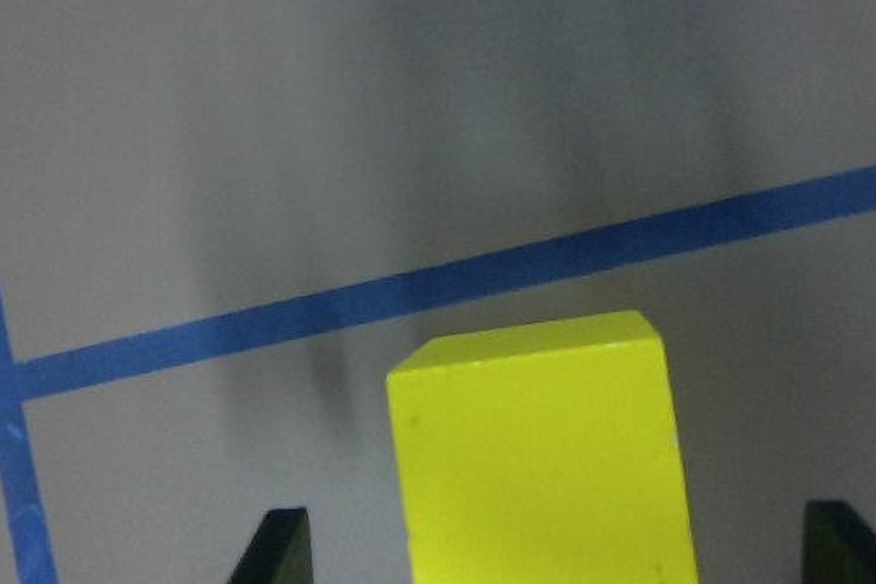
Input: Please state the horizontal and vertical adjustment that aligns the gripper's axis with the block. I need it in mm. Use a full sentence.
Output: To center the block on the tool axis, the gripper moves 4 mm to the left and 25 mm up.
